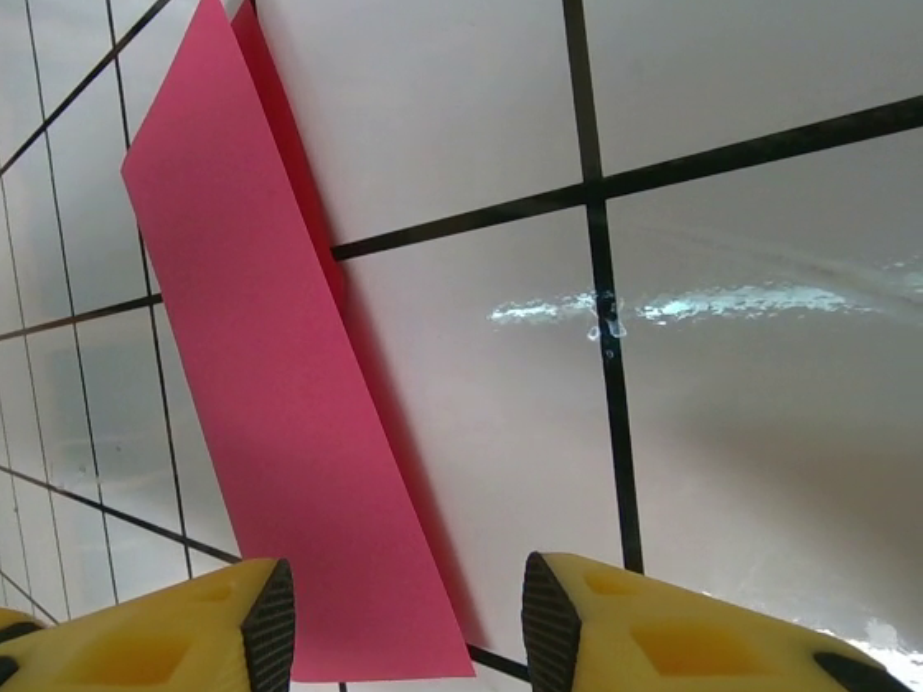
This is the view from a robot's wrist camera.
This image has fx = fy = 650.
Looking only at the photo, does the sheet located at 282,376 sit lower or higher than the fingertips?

Higher

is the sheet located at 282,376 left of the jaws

Yes

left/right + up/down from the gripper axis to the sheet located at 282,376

0.036 m left / 0.022 m down

